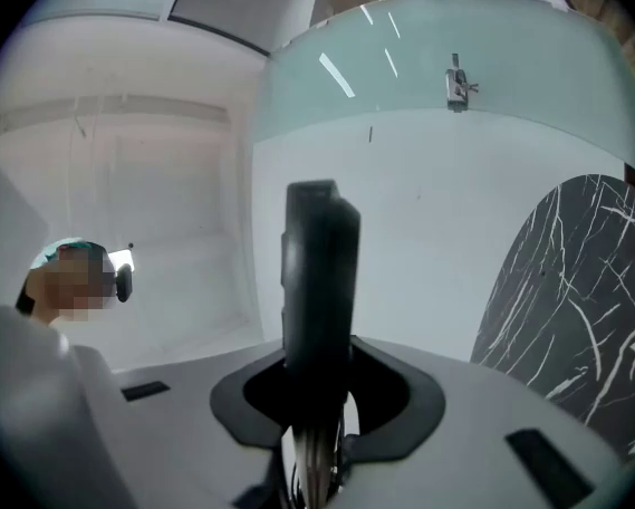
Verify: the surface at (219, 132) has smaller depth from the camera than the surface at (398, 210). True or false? False
